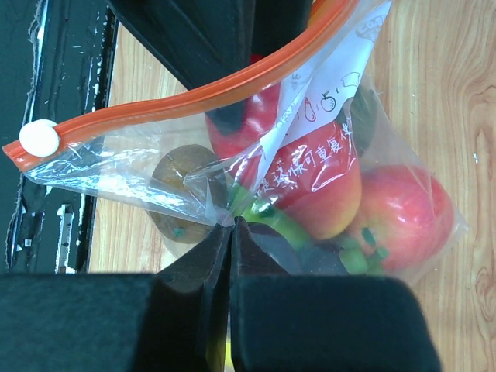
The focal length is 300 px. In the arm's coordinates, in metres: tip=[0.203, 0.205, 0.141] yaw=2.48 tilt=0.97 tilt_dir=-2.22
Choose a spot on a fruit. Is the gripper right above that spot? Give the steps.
Fruit: at (405, 215)
Where the gripper would land: (241, 220)
Error right in the image ≈ 0.110 m
Error up in the image ≈ 0.005 m
Image right, in the arm's axes = (cos(yaw), sin(yaw)) = (cos(2.48), sin(2.48)) = (-0.789, 0.614)
Image up, in the arm's axes = (-sin(yaw), cos(yaw)) = (-0.614, -0.789)
Move = error right * image right + error up * image up = 0.110 * (-0.789, 0.614) + 0.005 * (-0.614, -0.789) = (-0.090, 0.064) m
Target = tip + move = (0.203, 0.205) + (-0.090, 0.064) = (0.113, 0.269) m
Distance to move = sqrt((-0.090)^2 + 0.064^2) = 0.110 m
Lined up (within 0.02 m)? 0.110 >= 0.02, so no
